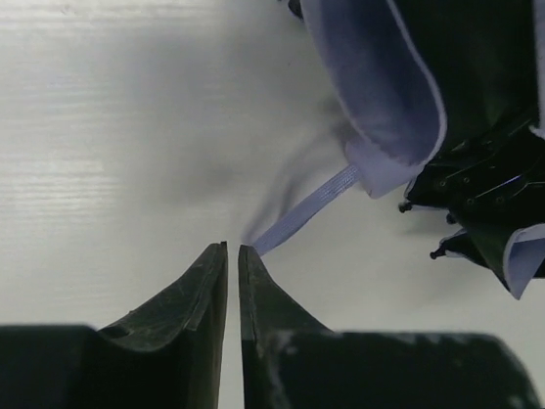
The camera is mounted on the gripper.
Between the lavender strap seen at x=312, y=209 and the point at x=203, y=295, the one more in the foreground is the point at x=203, y=295.
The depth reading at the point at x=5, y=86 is 172 mm.
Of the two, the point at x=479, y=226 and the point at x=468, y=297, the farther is the point at x=468, y=297.
